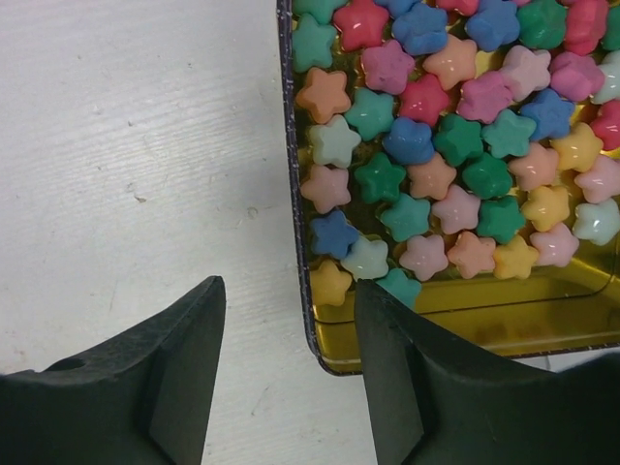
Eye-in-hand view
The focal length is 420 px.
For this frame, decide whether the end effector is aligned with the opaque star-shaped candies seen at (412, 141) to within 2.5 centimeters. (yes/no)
no

